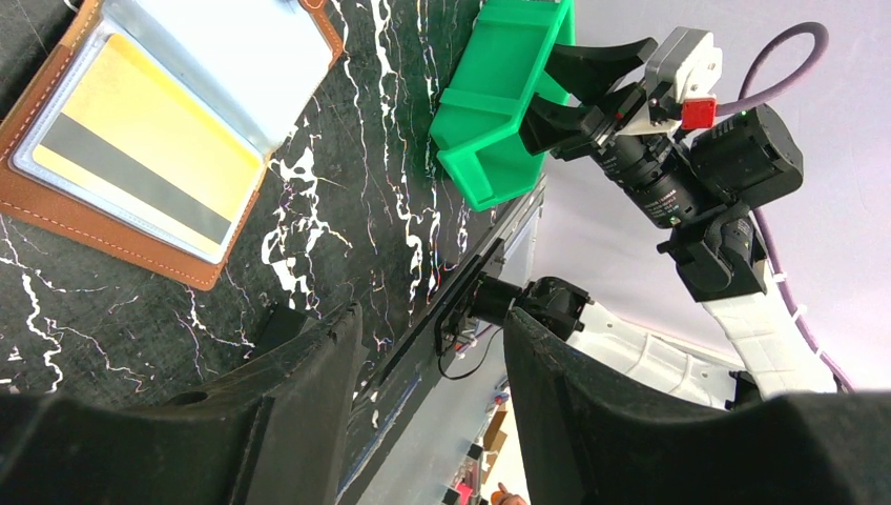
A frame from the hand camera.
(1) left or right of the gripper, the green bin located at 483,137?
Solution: right
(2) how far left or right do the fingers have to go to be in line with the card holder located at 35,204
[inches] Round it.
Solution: 5 to the left
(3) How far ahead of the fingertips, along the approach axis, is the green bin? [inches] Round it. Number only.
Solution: 9
